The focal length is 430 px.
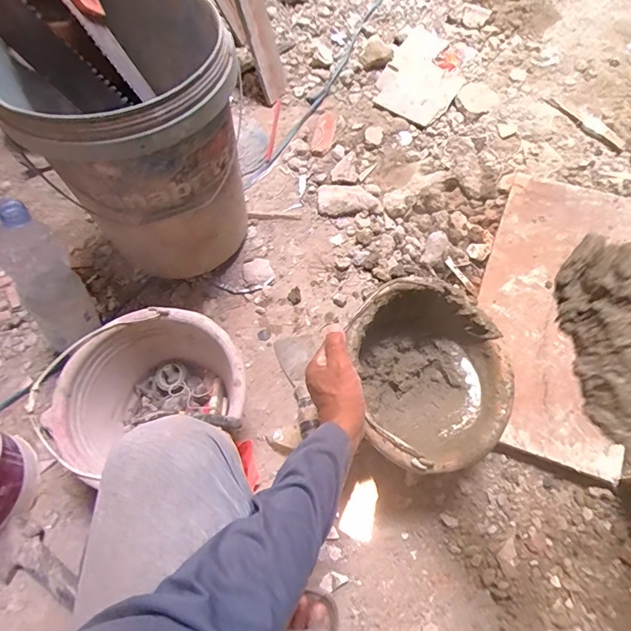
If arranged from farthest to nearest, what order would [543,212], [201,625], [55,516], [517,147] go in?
[517,147] > [543,212] > [55,516] > [201,625]

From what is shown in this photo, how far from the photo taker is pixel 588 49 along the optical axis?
3.618 ft

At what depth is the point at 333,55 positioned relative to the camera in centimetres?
112.1

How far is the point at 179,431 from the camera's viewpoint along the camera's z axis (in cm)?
39.3

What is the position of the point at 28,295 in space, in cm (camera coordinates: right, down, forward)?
(-42.6, -3.0, 64.6)

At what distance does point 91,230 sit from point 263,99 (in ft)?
1.739

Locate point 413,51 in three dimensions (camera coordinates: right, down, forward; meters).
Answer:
(0.253, -0.686, 1.109)

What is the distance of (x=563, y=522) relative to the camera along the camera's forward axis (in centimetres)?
63.3

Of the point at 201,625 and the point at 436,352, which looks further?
the point at 436,352

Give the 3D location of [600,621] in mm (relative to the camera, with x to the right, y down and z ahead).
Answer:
(384, 413, 586)

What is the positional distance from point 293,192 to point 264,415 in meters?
0.487

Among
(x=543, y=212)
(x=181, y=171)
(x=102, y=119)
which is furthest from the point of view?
(x=543, y=212)

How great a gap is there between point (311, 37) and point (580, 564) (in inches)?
50.48

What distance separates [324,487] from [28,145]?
54.2cm

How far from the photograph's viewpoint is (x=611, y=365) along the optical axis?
31.5cm

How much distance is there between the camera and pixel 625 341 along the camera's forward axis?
0.310 meters

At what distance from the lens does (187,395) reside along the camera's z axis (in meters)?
0.698

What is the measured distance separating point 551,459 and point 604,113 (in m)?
0.847

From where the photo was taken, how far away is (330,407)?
1.619 ft

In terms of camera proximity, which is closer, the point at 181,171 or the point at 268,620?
the point at 268,620

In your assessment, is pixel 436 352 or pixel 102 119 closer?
pixel 102 119

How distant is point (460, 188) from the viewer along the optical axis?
89.7cm

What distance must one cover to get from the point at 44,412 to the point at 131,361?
0.191 metres
